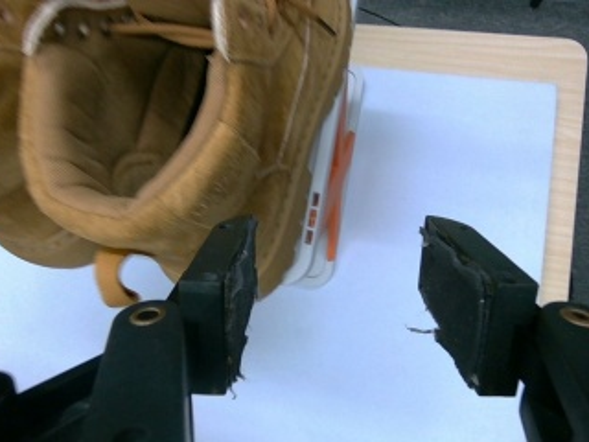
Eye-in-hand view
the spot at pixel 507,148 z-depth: 42.4 cm
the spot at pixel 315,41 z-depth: 22.4 cm
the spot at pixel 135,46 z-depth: 20.5 cm
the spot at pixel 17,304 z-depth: 49.7 cm
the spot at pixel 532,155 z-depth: 41.8 cm
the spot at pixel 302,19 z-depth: 21.1 cm
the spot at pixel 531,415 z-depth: 6.9 cm
